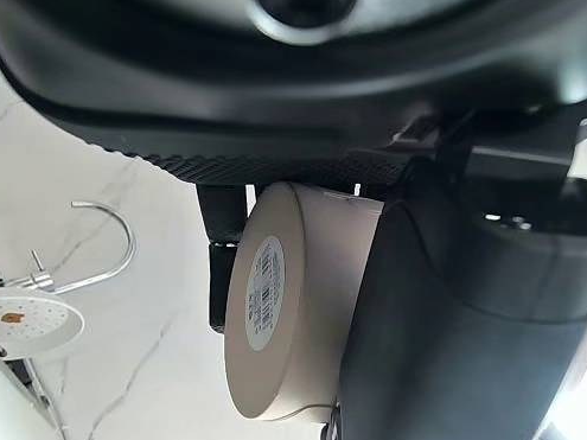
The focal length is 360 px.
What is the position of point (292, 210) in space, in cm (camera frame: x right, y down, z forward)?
(0.0, -0.2, 9.3)

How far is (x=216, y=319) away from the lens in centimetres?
15.0

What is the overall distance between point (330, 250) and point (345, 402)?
33 mm

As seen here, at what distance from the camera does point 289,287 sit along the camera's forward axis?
0.274 ft

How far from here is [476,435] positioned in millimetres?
58

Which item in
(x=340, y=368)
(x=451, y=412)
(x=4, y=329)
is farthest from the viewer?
(x=4, y=329)

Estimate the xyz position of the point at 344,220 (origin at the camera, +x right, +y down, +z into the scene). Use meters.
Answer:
(0.013, 0.000, 0.090)

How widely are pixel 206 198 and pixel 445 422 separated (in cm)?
11.0

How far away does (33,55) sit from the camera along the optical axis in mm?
52

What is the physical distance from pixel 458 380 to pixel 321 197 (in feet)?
0.18

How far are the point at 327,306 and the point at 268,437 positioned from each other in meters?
0.84

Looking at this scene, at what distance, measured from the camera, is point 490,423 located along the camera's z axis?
57 millimetres

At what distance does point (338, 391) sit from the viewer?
7.7 cm

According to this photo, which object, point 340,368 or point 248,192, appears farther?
point 248,192

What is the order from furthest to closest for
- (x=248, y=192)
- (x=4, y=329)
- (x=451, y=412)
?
(x=4, y=329)
(x=248, y=192)
(x=451, y=412)

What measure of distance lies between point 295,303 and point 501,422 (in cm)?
4.4

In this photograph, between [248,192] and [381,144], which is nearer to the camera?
[381,144]

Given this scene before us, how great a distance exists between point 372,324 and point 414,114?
3.7 cm

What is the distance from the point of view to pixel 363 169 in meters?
0.11

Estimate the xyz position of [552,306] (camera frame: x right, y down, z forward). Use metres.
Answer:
(0.037, 0.012, 0.049)

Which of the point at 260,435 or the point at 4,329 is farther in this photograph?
the point at 260,435

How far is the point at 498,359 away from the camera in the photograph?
0.05 metres

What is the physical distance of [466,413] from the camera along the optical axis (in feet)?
0.19
